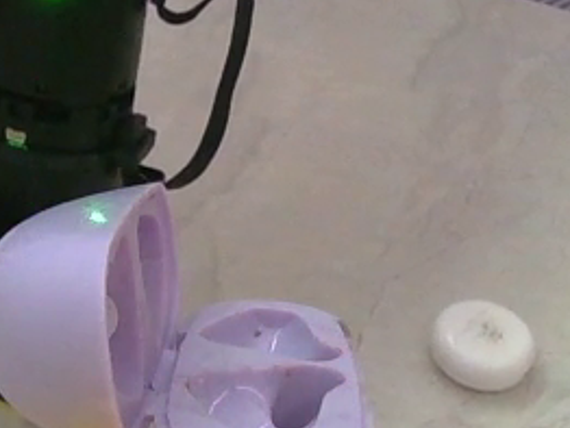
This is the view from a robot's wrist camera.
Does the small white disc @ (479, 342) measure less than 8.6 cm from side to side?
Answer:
yes
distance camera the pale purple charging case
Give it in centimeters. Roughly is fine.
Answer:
8
